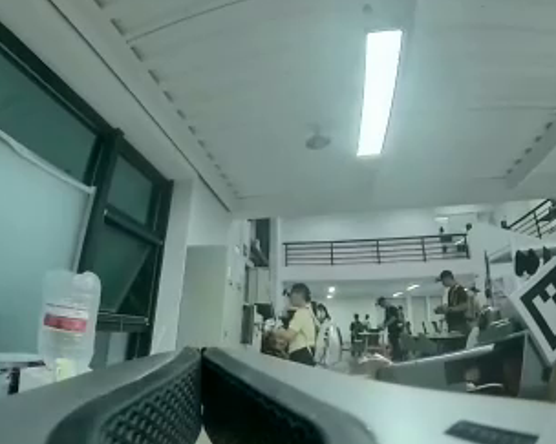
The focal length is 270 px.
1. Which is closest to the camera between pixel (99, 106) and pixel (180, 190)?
Pixel (99, 106), I think.
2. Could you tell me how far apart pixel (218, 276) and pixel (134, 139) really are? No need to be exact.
It comes to 5 feet.
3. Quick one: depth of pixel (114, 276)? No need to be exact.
Around 7 feet.
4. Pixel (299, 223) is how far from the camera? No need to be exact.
It's about 20 feet away.
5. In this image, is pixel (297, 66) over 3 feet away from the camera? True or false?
true
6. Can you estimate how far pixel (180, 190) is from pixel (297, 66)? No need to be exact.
5 feet or so.
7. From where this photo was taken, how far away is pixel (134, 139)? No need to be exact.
That's 7 feet.
